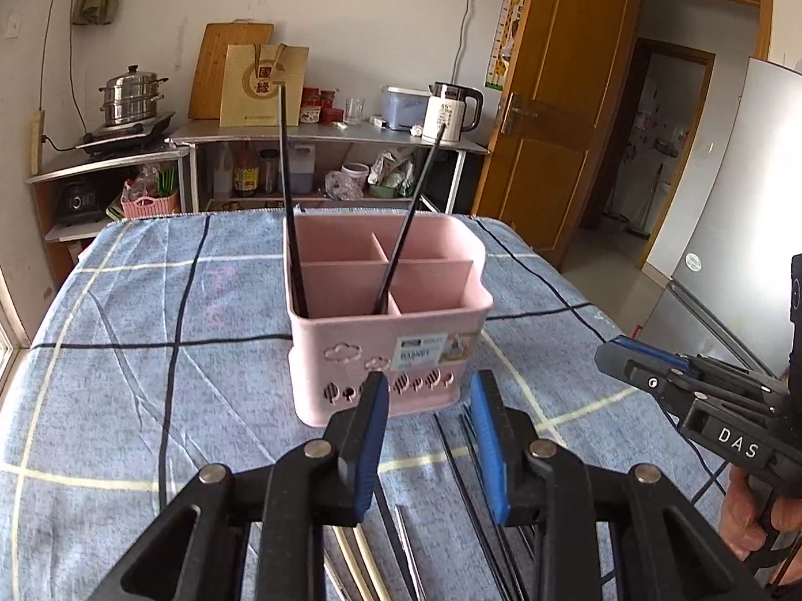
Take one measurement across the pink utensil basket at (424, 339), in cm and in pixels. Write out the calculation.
Real size ≈ 16.7 cm
Opposite edges: (384, 213), (395, 414)
Size in pixels = √((395 - 384)² + (414 - 213)²) = 201 px
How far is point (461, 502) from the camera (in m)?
0.227
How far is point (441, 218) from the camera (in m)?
0.302
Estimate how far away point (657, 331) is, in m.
0.953
